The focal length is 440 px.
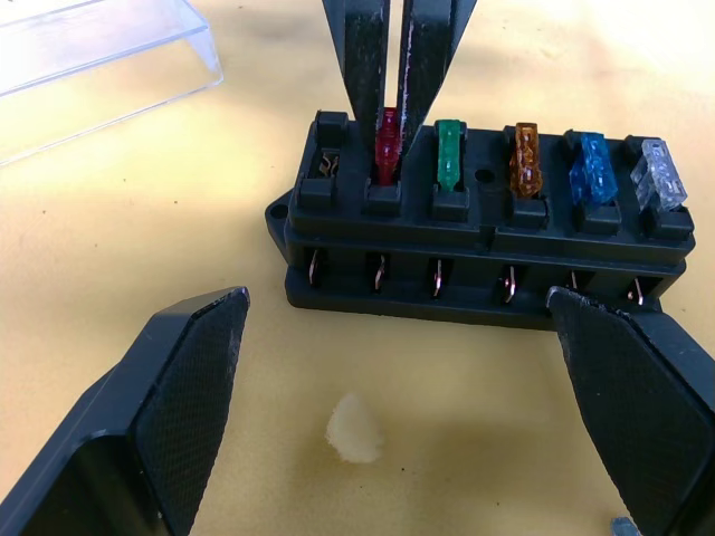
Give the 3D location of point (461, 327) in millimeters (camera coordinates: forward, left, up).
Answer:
(119, -29, -17)

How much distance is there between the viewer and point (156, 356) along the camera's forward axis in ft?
0.214

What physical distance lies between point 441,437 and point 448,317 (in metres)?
0.029

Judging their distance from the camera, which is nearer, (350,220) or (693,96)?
(350,220)

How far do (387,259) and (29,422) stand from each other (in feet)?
0.299

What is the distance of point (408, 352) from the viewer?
115 mm

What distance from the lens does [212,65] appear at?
0.174 m

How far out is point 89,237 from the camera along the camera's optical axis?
132mm

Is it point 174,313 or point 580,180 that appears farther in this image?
point 580,180

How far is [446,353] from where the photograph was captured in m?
0.115

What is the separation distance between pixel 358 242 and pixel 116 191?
89mm

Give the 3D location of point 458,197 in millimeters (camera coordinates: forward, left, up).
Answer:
(99, -23, 15)

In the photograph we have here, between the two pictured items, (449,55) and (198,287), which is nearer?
(449,55)

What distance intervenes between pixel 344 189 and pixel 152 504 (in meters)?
0.072

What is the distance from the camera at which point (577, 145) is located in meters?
0.109

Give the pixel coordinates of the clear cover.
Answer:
[102, 46]

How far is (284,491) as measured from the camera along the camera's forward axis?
96mm

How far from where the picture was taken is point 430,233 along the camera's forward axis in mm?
101
